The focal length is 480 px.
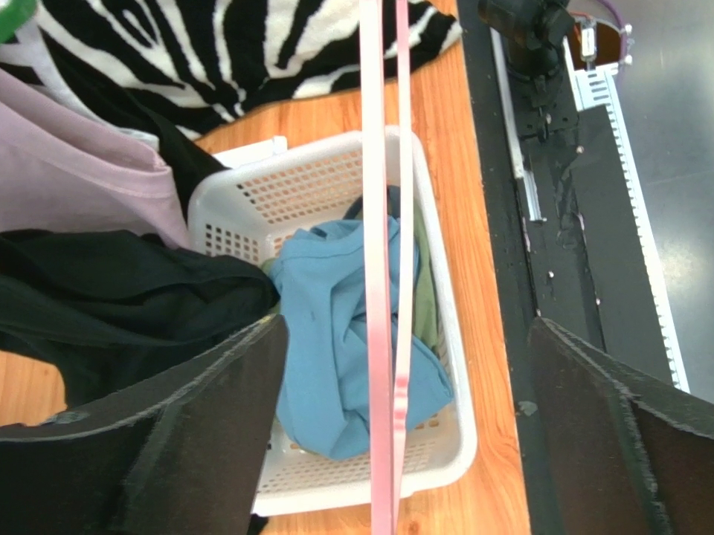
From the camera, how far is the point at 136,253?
1.446 feet

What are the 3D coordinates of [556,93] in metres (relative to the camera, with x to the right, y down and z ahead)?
(0.235, -0.205, 0.546)

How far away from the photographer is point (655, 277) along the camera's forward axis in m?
0.462

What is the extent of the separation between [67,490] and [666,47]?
67.0 centimetres

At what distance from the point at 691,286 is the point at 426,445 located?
1.012 feet

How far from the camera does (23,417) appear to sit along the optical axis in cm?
68.4

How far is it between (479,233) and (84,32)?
54.2 cm

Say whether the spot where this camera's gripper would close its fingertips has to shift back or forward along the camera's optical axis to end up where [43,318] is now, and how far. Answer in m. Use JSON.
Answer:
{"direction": "forward", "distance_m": 0.209}

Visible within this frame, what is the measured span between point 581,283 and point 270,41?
0.472 meters

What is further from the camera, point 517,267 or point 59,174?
point 517,267

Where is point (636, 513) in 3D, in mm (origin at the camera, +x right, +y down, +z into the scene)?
(46, 40, 74)

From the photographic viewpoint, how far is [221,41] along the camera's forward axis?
617mm

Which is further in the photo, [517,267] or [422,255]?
[517,267]

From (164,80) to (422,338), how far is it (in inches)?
19.10

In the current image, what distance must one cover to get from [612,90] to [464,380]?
388mm

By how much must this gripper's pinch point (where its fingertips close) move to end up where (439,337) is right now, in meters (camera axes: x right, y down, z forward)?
(0.060, 0.044, 0.290)

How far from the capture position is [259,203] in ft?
1.896

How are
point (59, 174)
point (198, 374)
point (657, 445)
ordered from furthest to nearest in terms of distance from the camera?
point (59, 174) → point (198, 374) → point (657, 445)

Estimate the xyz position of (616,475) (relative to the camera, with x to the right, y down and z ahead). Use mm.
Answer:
(46, 37, 81)

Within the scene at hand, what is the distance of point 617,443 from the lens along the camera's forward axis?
0.081 meters

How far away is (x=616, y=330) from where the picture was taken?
0.460 meters

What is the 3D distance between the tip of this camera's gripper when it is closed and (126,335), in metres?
0.320

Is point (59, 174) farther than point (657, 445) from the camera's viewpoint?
Yes

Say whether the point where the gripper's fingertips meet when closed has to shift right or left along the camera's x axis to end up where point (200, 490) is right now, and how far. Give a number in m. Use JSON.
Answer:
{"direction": "left", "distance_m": 0.045}

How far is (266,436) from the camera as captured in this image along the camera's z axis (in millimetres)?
131

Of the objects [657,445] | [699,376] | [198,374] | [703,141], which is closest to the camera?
[657,445]

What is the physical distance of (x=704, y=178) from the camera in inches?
18.54
